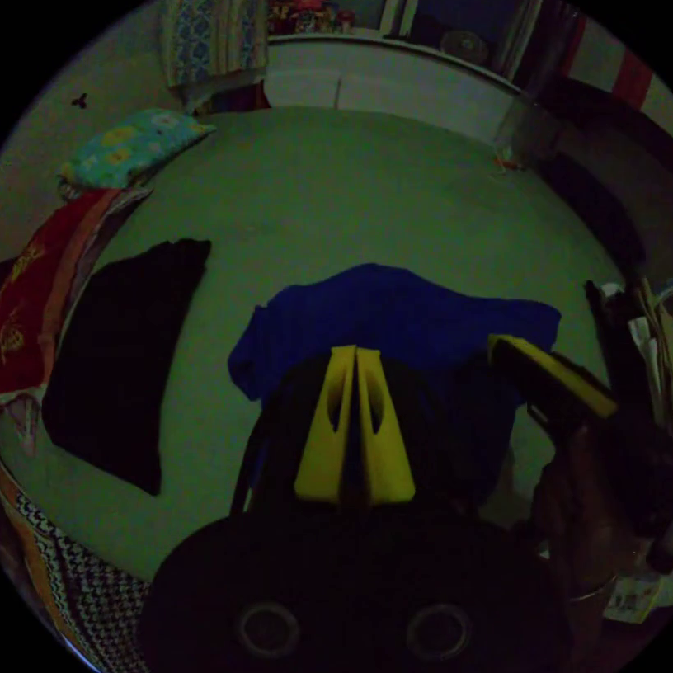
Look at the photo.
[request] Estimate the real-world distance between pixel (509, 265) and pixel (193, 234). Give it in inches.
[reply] Around 20.7 inches.
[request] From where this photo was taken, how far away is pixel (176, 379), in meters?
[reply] 0.221 meters.
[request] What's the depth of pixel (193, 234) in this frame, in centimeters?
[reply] The depth is 32.2 centimeters.
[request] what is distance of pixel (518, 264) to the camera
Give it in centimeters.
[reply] I'd say 33.1 centimeters.
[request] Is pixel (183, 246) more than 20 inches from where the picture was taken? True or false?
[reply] false
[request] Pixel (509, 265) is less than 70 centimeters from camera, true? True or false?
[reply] true
